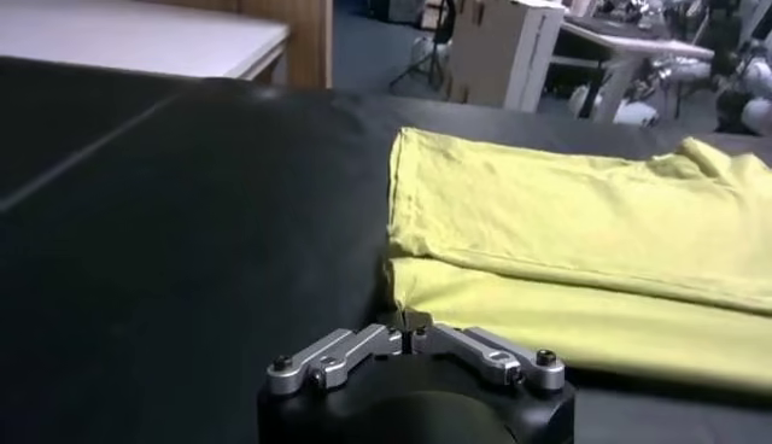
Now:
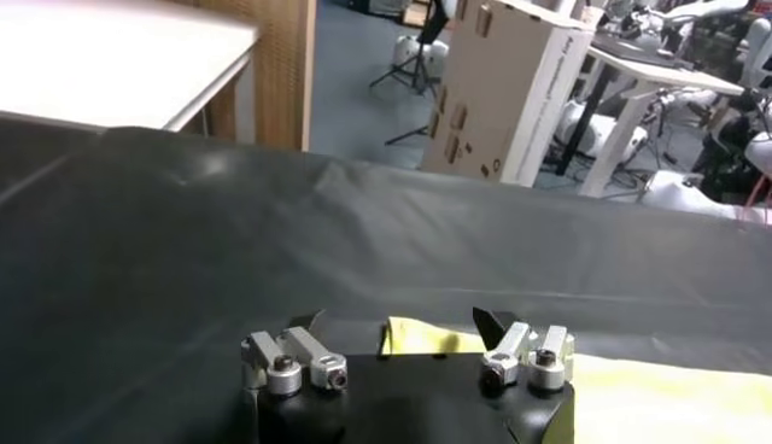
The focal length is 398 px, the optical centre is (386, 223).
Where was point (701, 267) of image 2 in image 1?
[585, 142]
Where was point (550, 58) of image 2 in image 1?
[528, 35]
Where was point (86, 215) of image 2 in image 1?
[203, 111]
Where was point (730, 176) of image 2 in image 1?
hidden
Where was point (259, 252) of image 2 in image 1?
[299, 126]
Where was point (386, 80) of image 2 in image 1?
[404, 79]
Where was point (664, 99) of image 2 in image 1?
[661, 74]
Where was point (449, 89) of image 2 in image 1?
[453, 75]
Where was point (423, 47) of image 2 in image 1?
[437, 46]
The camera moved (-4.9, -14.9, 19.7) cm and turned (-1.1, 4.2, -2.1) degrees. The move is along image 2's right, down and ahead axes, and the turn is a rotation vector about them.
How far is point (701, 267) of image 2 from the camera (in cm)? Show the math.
In image 1: (585, 142)
Lens distortion: small
Without the rotation = (585, 142) rotated by (1.1, -4.2, 2.1) degrees = (553, 143)
Disparity in x = 553 − 701 = -148 px
Pixels from centre = 553 − 386 = 167 px
Depth = (focal length × move right − pixels from centre × move ahead) ÷ disparity = (398 × (-4.9) − 167 × 19.7) ÷ (-148) = (-1950.2 − 3289.9) ÷ (-148) = -5240.1 ÷ (-148) = 35.4 cm
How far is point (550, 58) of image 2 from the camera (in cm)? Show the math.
In image 1: (528, 35)
Lens distortion: small
Without the rotation = (528, 35) rotated by (1.1, -4.2, 2.1) degrees = (504, 35)
Disparity in x = 504 − 550 = -46 px
Pixels from centre = 504 − 386 = 118 px
Depth = (focal length × move right − pixels from centre × move ahead) ÷ disparity = (398 × (-4.9) − 118 × 19.7) ÷ (-46) = (-1950.2 − 2324.6) ÷ (-46) = -4274.8 ÷ (-46) = 92.9 cm
